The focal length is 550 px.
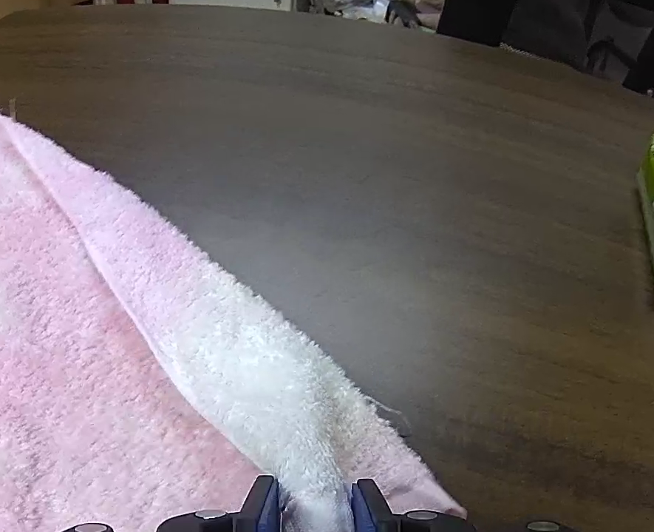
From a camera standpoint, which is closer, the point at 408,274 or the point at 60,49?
the point at 408,274

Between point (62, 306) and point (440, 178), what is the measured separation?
0.231m

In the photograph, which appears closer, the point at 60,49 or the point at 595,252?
the point at 595,252

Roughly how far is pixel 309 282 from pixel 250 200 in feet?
0.242

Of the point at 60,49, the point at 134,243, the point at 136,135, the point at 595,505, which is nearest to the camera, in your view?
the point at 595,505

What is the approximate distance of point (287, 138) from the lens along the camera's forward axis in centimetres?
36.6

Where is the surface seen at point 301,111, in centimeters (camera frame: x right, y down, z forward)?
(-1.8, -11.4, 39.8)

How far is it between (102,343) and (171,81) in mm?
287

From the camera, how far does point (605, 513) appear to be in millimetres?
182

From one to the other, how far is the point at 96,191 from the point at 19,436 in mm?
153

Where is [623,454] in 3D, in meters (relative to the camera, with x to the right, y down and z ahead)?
(0.128, 0.076, 0.203)

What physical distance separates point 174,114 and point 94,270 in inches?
6.98

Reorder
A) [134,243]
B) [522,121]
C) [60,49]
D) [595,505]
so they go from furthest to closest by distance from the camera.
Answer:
1. [60,49]
2. [522,121]
3. [134,243]
4. [595,505]

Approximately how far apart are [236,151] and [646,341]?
269 mm

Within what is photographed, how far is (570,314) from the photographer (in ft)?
0.858

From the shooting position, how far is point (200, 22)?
1.842ft

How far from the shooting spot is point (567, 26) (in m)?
0.809

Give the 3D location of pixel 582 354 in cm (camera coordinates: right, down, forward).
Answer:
(12.2, 3.8, 24.3)

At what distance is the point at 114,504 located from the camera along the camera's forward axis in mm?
172

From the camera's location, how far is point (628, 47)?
0.819 metres

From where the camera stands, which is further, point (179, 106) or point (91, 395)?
point (179, 106)

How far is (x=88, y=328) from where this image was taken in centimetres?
23.0

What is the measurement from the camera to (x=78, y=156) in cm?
34.9
